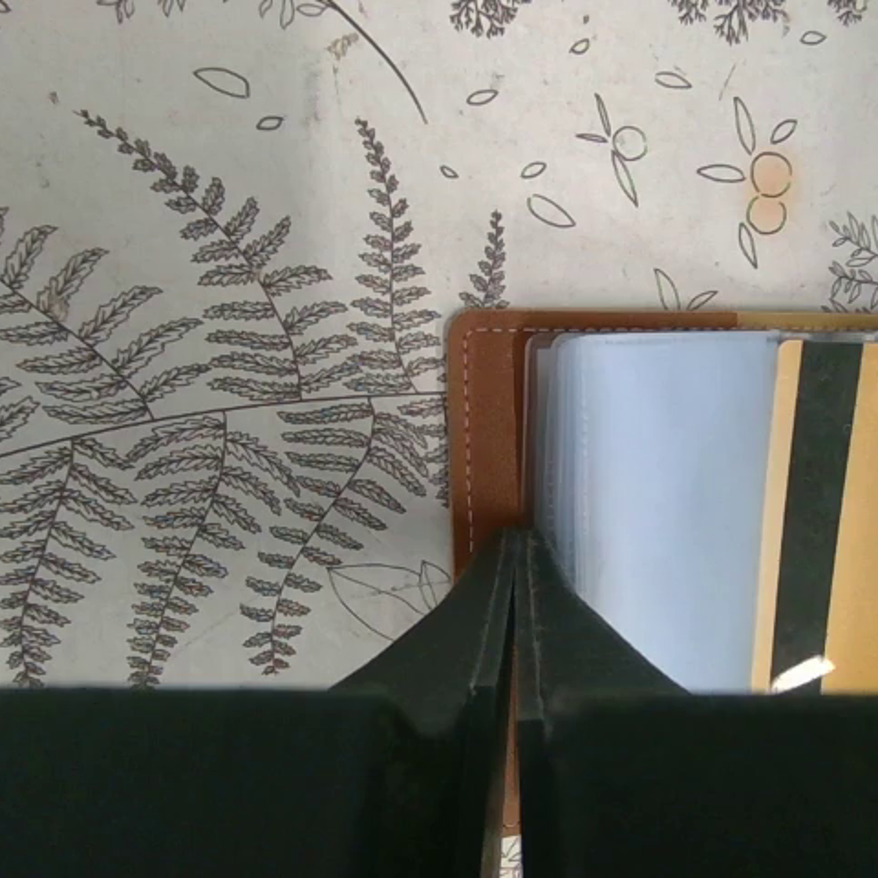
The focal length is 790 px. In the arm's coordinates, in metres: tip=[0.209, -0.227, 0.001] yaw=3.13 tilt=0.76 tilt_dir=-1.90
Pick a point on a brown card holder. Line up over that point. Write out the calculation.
Brown card holder: pixel (489, 337)
Spot straight below the gripper: (510, 538)
Offset right in the picture ≈ -0.004 m
Offset up in the picture ≈ 0.039 m
Picture right, in the arm's axes = (cos(yaw), sin(yaw)) = (cos(3.13), sin(3.13)) = (-1.000, 0.012)
Picture up, in the arm's axes = (-sin(yaw), cos(yaw)) = (-0.012, -1.000)
Move = offset right * picture right + offset up * picture up = -0.004 * (-1.000, 0.012) + 0.039 * (-0.012, -1.000) = (0.004, -0.039) m
Target = tip + move = (0.209, -0.227) + (0.004, -0.039) = (0.213, -0.266) m
Distance to move = sqrt(0.004^2 + (-0.039)^2) = 0.039 m
Lined up before moving (within 0.02 m)? 0.039 >= 0.02, so no
